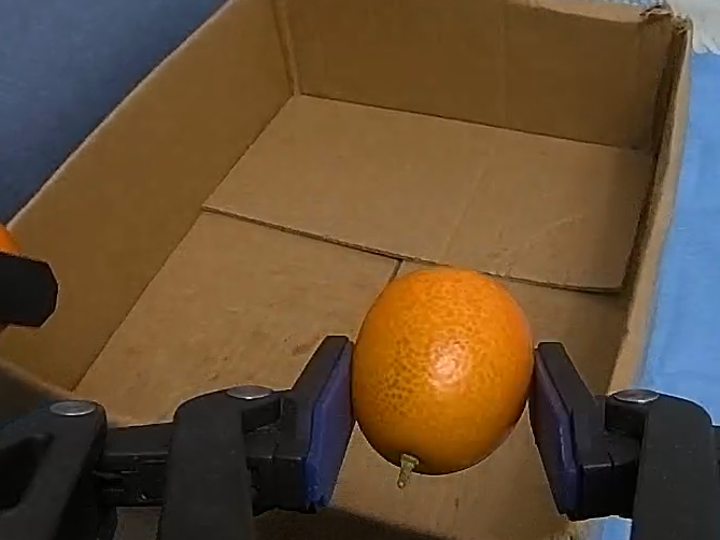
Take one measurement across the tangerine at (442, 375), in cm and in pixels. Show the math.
Real size ≈ 3.5 cm
Opposite edges: (420, 270), (463, 468)
Size in pixels = √((463 − 420)² + (468 − 270)²) = 203 px
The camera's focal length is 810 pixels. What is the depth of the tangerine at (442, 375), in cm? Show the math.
Distance = focal length × real size / size in pixels = 810 × 3.5 / 203 = 14.0 cm
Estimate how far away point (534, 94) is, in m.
0.522
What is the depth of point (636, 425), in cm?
9.9
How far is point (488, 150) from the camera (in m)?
0.532
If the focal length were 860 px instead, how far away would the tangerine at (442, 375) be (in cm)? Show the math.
Distance = focal length × real size / size in pixels = 860 × 3.5 / 203 = 14.8 cm
